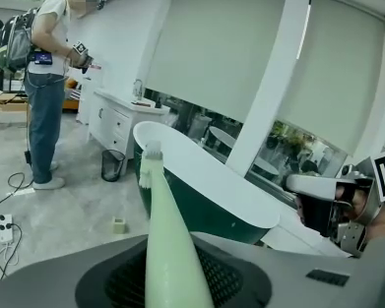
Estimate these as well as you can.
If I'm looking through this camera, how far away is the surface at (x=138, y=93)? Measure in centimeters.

Its depth is about 175 centimeters.

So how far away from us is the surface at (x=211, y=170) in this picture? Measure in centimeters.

Its depth is about 141 centimeters.

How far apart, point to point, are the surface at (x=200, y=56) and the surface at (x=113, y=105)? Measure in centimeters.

The distance is about 113 centimeters.

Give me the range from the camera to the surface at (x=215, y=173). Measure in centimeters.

Maybe 140 centimeters.

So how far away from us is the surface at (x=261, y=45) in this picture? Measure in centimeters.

The surface at (x=261, y=45) sits about 123 centimeters away.

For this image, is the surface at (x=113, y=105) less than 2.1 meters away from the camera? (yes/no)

yes

